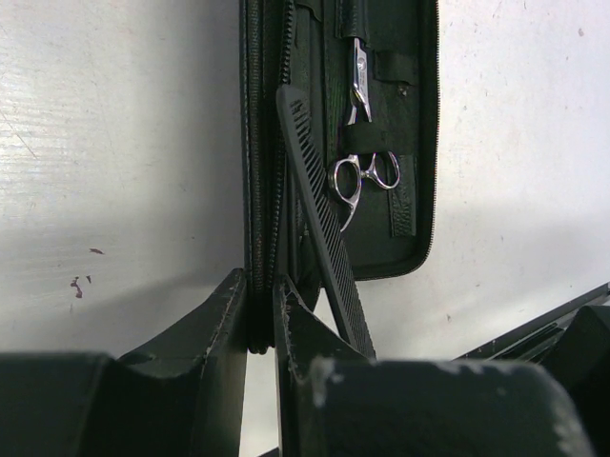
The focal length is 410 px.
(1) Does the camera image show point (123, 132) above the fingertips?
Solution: Yes.
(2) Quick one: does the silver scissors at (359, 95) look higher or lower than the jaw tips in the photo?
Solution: Higher.
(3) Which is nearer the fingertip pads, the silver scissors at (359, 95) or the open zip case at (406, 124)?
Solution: The silver scissors.
